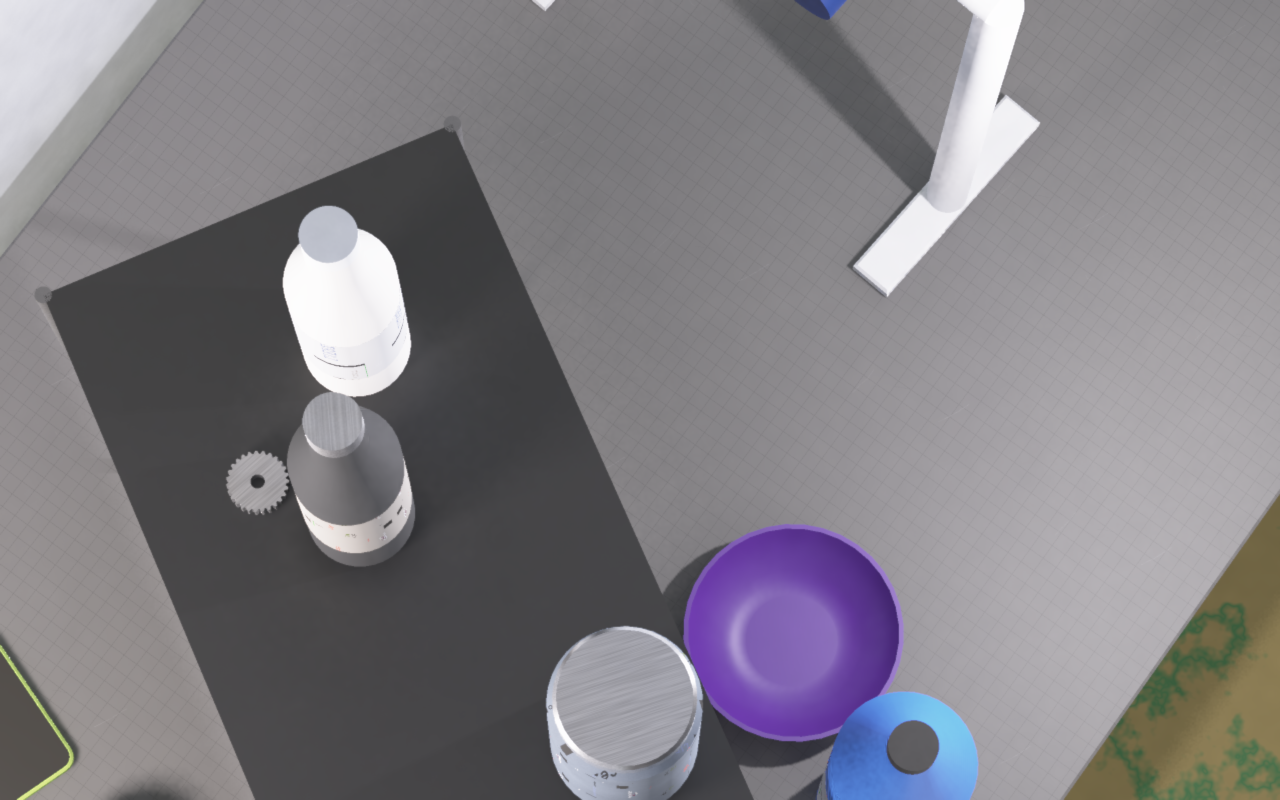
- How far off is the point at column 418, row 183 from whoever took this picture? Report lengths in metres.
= 2.32
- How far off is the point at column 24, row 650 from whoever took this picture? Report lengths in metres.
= 2.73
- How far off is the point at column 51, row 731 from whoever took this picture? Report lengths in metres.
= 2.71
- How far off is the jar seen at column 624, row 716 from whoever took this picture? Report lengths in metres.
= 2.10
